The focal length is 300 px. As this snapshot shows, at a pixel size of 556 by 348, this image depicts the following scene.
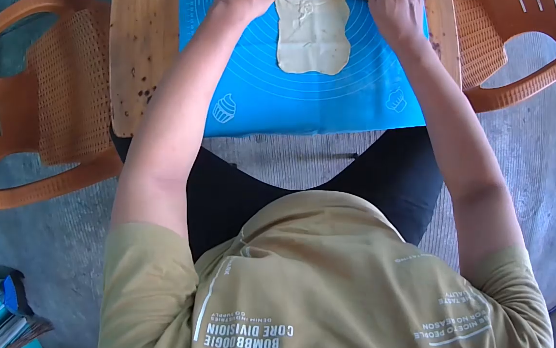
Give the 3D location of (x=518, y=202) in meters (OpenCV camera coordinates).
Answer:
(1.227, 0.179, 1.149)

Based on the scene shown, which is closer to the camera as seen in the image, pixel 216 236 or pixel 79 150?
pixel 216 236

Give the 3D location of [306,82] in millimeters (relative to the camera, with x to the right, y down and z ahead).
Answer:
(42, -132, 419)

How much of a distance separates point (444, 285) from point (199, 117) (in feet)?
1.068

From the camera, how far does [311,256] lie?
0.327 m

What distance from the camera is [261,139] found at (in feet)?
3.460

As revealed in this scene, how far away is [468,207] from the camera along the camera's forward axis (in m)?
0.326

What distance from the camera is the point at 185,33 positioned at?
39.8 cm

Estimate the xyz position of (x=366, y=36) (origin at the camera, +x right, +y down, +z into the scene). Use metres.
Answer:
(0.136, -0.208, 0.405)

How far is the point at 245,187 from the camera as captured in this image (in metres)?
0.580

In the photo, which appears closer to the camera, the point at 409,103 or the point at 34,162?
the point at 409,103

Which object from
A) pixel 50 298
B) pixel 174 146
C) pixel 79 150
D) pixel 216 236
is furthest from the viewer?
pixel 50 298

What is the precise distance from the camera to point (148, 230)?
0.894 ft

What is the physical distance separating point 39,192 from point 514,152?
182.7cm

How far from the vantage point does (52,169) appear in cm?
103.4

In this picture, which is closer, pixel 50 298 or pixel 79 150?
pixel 79 150

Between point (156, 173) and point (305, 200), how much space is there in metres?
0.213

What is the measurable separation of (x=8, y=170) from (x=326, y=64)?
1484mm

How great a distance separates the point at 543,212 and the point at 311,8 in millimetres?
1717

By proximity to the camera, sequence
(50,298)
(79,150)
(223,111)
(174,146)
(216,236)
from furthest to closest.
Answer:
(50,298) → (79,150) → (216,236) → (223,111) → (174,146)

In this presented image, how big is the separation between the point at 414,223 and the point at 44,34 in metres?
1.111

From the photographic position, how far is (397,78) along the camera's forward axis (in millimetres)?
426

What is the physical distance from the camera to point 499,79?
1023 mm
